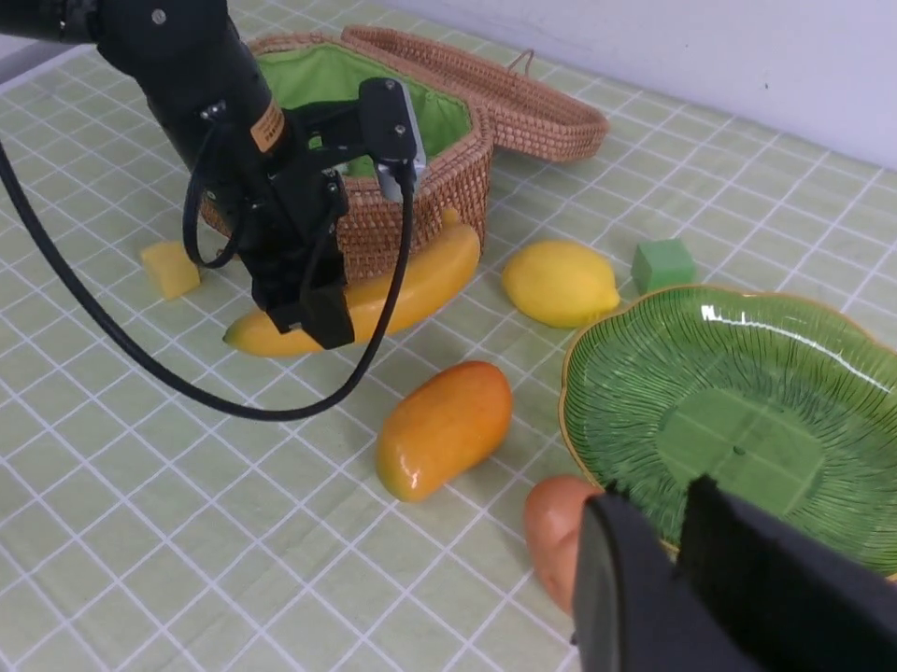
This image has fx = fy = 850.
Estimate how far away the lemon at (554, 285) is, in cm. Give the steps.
Actual span ≈ 7.7 cm
Opposite edges: (511, 300), (610, 267)
Span in pixels = √((610 − 511)² + (300 − 267)²) = 104 px
Depth = focal length × actual span / span in pixels = 850 × 7.7 / 104 = 62.9 cm
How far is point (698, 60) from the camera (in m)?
0.852
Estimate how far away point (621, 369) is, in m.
0.619
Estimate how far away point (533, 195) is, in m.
0.802
